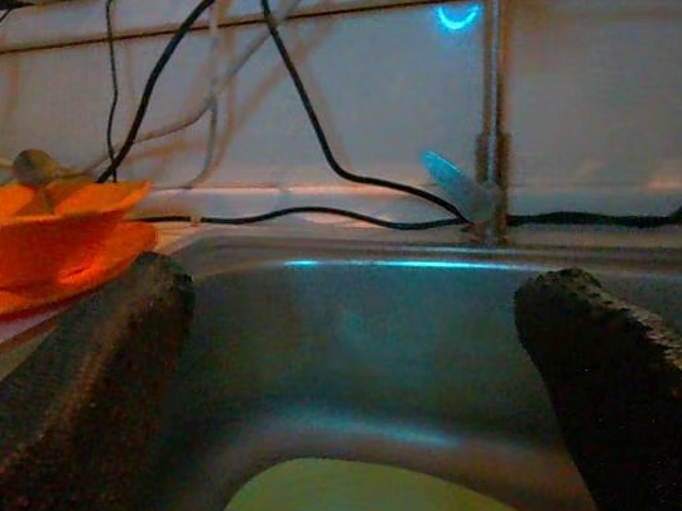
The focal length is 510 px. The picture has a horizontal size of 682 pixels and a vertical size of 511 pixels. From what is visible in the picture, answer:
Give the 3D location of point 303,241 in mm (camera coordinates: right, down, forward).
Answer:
(-34, -12, 450)

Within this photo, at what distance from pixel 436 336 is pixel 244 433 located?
17.9 cm

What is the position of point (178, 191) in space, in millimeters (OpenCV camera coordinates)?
(-175, -69, 536)

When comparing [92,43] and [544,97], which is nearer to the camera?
[544,97]

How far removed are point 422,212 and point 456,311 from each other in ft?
0.346

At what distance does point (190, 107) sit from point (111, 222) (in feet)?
0.553

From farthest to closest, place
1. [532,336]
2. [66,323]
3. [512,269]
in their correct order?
1. [512,269]
2. [532,336]
3. [66,323]

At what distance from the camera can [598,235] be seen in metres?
0.414

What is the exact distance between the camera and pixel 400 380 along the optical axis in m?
0.421

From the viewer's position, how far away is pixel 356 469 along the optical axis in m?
0.395

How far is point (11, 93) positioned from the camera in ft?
1.808

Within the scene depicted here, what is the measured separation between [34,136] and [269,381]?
400 millimetres

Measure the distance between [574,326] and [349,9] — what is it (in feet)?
1.326

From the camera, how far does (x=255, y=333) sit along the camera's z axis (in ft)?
1.377

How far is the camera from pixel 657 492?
68 millimetres

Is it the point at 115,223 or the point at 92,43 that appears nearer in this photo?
the point at 115,223

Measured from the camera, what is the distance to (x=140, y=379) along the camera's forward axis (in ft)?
0.240

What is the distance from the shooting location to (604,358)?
0.077 meters

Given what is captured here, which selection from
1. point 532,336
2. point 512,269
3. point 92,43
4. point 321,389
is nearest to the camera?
point 532,336

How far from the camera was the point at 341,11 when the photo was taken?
42.6 centimetres

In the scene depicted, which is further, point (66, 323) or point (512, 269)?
point (512, 269)

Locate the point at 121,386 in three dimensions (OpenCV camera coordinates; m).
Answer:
(-0.030, 0.018, 0.068)

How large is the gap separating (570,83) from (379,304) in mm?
237
